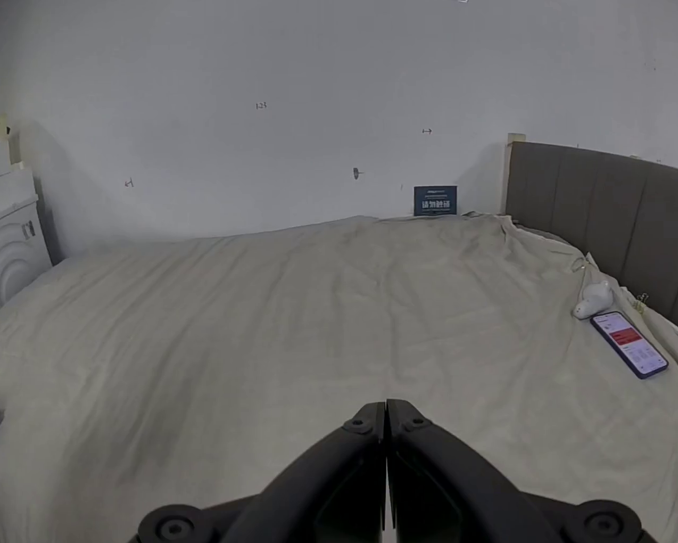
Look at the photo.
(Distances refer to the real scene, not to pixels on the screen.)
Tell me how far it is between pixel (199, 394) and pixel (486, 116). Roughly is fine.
about 124 centimeters

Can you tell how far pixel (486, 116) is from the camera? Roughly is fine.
about 97 centimeters

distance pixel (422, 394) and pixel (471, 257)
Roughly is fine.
about 45 centimeters

